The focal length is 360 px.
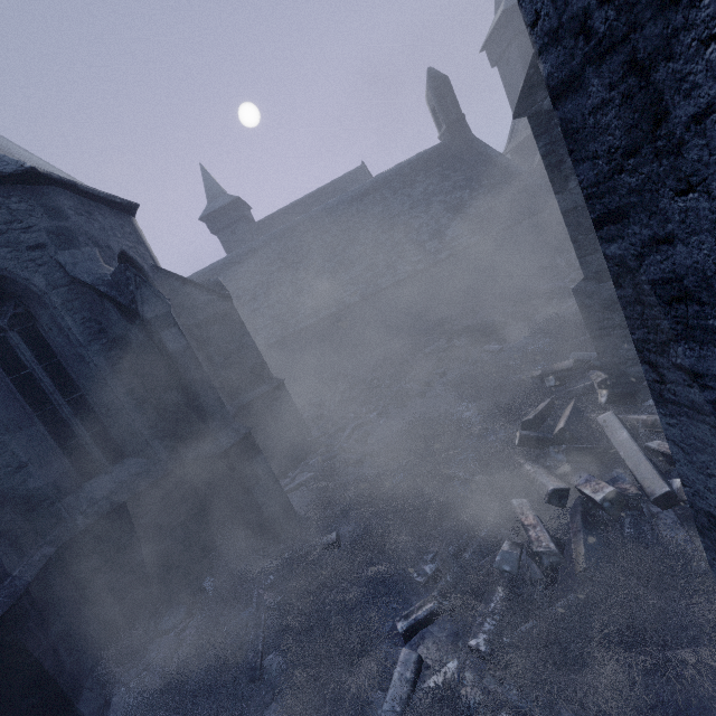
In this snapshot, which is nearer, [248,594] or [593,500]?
[593,500]

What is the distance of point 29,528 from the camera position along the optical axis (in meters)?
5.12

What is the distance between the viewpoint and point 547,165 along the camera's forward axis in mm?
4797

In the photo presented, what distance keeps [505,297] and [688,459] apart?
13504mm

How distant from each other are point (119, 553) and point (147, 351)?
3.14 m

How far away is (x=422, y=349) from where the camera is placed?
44.3 ft

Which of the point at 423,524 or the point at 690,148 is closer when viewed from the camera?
the point at 690,148

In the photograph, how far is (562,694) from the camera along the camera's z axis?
278 cm

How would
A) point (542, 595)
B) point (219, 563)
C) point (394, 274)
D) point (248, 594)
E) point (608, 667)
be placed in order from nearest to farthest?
1. point (608, 667)
2. point (542, 595)
3. point (248, 594)
4. point (219, 563)
5. point (394, 274)

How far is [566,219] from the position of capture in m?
4.93

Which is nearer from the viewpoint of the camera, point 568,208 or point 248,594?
point 568,208

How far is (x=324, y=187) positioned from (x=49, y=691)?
122 ft

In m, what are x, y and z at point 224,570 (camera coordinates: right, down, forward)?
(-2.24, 3.55, 6.00)

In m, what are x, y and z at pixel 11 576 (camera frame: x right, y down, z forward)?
(-4.25, 2.68, 4.39)

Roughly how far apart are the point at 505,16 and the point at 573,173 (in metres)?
30.1

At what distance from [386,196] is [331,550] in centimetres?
2080

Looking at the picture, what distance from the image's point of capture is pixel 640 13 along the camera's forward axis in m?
1.14

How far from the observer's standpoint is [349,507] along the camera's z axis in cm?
664

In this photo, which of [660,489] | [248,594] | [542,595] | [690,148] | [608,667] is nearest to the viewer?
[690,148]

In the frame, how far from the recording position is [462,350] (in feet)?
38.0

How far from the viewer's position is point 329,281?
64.5ft

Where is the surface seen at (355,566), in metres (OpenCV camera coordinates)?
(-0.04, 2.82, 4.84)

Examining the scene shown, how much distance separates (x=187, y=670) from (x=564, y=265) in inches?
656
